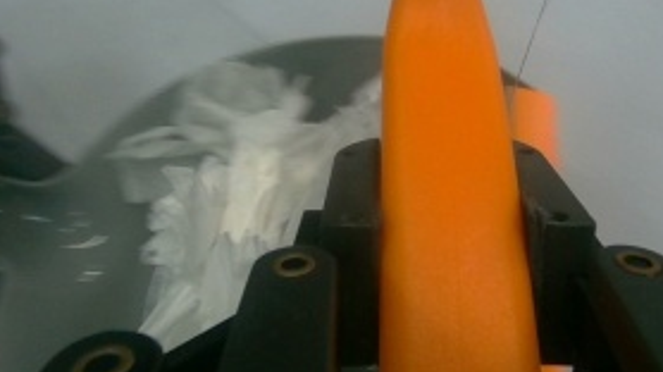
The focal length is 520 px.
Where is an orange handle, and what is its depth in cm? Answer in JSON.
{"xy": [461, 356], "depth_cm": 7.1}
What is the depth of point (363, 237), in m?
0.077
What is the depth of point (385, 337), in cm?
7.6
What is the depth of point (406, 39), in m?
0.108
